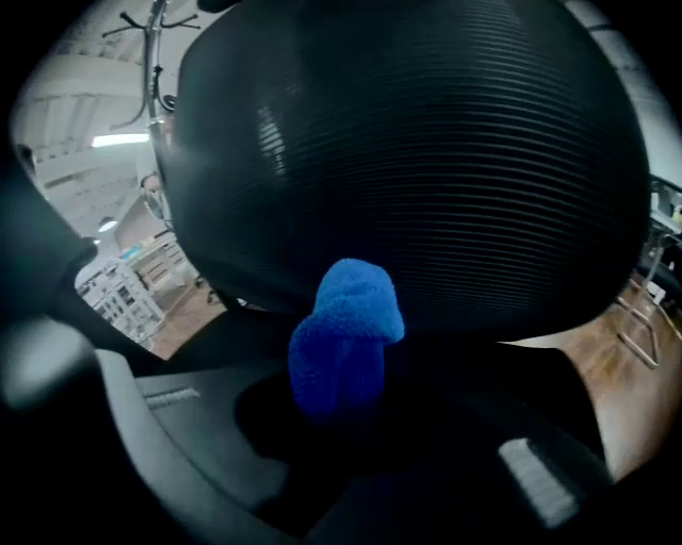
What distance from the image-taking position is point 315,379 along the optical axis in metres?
0.063

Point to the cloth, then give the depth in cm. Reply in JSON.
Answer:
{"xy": [346, 342], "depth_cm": 6.6}

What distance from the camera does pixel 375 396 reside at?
0.067m

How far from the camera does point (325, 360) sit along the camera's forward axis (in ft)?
0.211

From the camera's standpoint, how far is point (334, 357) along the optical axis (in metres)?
0.065

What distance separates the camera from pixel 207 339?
18.5cm

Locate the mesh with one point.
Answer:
(426,160)

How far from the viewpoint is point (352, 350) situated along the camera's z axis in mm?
68

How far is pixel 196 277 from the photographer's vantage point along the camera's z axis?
172.1cm
